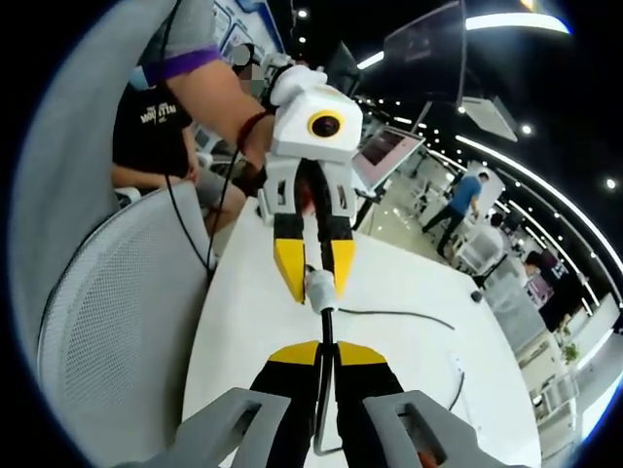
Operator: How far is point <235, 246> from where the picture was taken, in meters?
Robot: 0.412m
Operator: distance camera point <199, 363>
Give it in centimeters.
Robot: 20.9cm
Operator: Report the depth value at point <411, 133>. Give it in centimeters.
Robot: 57.1cm
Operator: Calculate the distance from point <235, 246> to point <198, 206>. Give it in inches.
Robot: 5.3in
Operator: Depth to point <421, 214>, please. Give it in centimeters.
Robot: 407.6cm
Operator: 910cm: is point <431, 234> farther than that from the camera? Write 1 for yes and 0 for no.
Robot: 0
